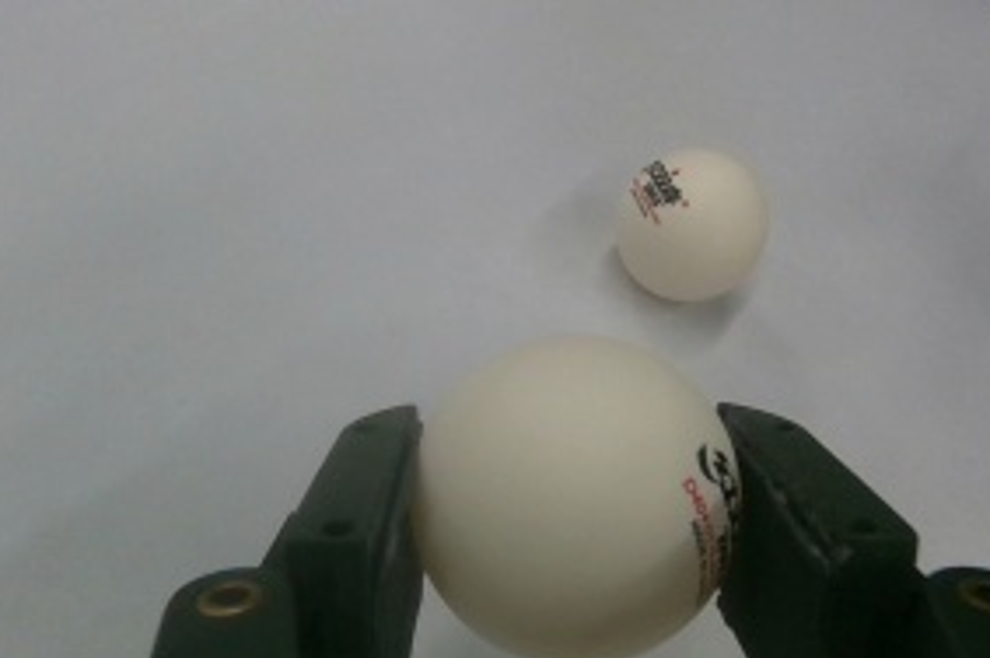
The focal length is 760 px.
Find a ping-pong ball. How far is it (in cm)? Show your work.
Position in the image: (690, 218)
Edges: (620, 225), (767, 225)
Size in pixels = 767 − 620 = 147 px
True size ≈ 3.7 cm
Distance from the camera = focal length × true size / size in pixels = 760 × 3.7 / 147 = 19.1 cm
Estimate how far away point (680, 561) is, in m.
0.07
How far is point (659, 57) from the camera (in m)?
0.28
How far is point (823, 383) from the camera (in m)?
0.22
